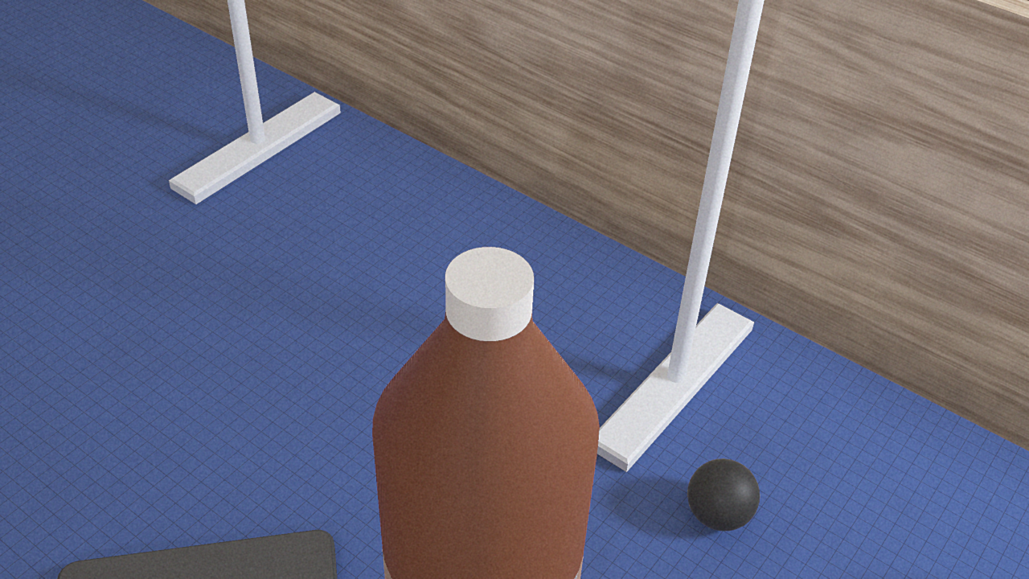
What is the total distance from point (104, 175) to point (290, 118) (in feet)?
0.511

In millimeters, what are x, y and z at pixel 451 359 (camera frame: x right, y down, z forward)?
(-22, 24, 392)

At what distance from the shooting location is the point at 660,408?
0.730 meters

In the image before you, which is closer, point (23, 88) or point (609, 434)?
point (609, 434)

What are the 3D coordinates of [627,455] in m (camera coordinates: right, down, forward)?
(0.071, 0.104, 0.702)

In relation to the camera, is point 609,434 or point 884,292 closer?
point 609,434

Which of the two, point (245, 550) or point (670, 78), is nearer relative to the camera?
point (245, 550)

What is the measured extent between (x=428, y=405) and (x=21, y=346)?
478 mm

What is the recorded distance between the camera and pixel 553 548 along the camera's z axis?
434 millimetres

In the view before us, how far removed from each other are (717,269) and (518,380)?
57.7 cm

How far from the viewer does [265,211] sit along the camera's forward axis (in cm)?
87.7

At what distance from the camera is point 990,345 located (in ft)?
2.669

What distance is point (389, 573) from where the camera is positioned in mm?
475

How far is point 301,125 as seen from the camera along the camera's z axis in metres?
0.938

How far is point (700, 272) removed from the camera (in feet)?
2.219

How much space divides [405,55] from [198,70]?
187mm

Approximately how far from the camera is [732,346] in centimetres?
77.6

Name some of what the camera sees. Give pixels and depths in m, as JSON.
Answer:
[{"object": "ball", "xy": [723, 494], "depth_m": 0.651}]
